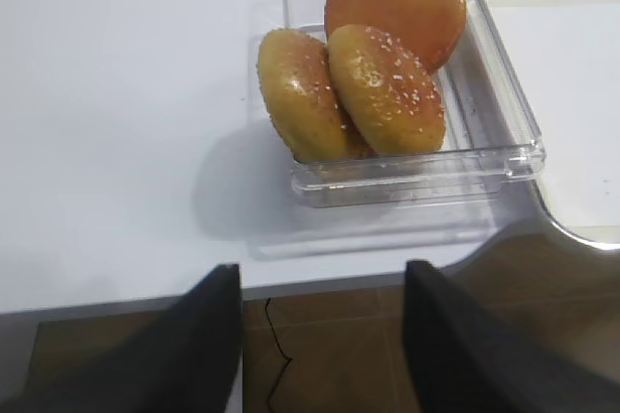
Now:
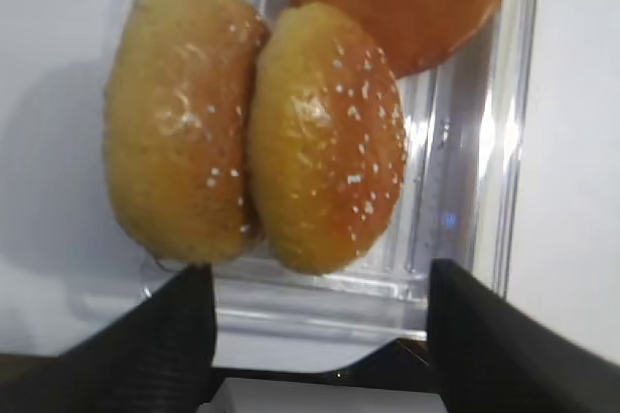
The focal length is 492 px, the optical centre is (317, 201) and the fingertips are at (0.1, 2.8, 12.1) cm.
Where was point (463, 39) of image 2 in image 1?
[453, 40]
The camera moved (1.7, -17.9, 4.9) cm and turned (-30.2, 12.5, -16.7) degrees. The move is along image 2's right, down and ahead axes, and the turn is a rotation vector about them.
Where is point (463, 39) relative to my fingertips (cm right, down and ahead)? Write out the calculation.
Match in image 1: (453, 40)
Lens distortion: small
With the camera's turn undone = (453, 40) rotated by (30.2, -12.5, 16.7) degrees = (468, -268)
Disparity in y = -268 - 39 = -307 px
Pixels from centre = -268 - 201 = -469 px
Depth = (focal length * move down - pixels from centre * move ahead) / disparity = (492 * (-17.9) - (-469) * 4.9) / (-307) = (-8806.8 - (-2298.1)) / (-307) = -6508.7 / (-307) = 21.2 cm
Right of the camera = (x - centre x) * depth / focal length = (463 - 317) * 21.2 / 492 = 6.3 cm
Down from the camera = (y - centre y) * depth / focal length = (39 - 201) * 21.2 / 492 = -7.0 cm
From the fingertips = (right, down, depth) - fingertips = (6.3, -7.0, 21.2) - (0.1, 2.8, 12.1) = (6.2, -9.8, 9.1) cm
Between the fingers? no
